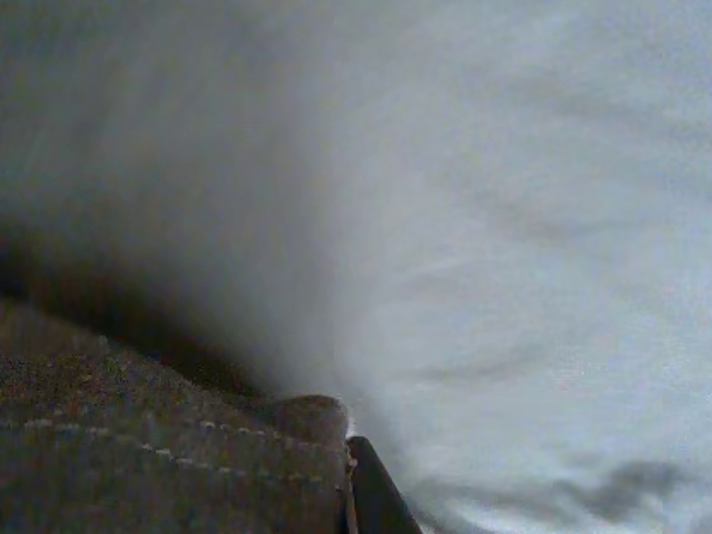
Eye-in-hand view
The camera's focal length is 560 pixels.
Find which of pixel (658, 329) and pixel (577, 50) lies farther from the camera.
Pixel (658, 329)
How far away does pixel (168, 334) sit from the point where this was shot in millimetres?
~205 mm
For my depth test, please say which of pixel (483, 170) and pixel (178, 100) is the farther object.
Pixel (483, 170)
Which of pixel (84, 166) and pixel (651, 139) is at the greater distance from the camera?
Pixel (651, 139)
